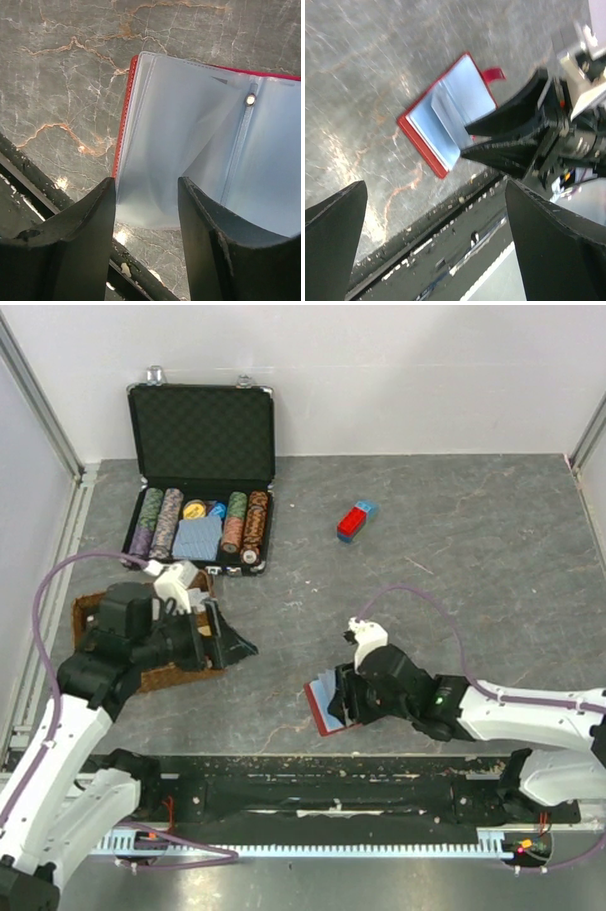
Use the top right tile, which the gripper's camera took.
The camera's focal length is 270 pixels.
Input: What's the range from the camera to the card holder @ (445, 107)?
A: 362 mm
B: 583 mm
C: 937 mm
D: 1507 mm
Output: A
Input: Give me the range from the camera to the spot at pixel (538, 14).
A: 519 mm
B: 1777 mm
C: 960 mm
D: 3290 mm
Output: A
Input: Looking at this photo, is the spot at pixel (326, 117) or the spot at pixel (407, 226) farther from where the picture was taken?
A: the spot at pixel (326, 117)
B: the spot at pixel (407, 226)
Output: B
Input: Report the depth value at the spot at pixel (347, 31).
A: 277 mm
B: 182 mm
C: 120 mm
D: 421 mm
Output: A
Input: The spot at pixel (575, 21) is how far from the camera?
A: 622 mm
B: 910 mm
Output: A
Input: Depth reading at the spot at pixel (390, 71)?
A: 312 mm
B: 168 mm
Output: A
Input: Work out how far the spot at pixel (534, 107) is from the camera's viewpoint.
A: 219 mm
B: 314 mm
C: 153 mm
Output: B
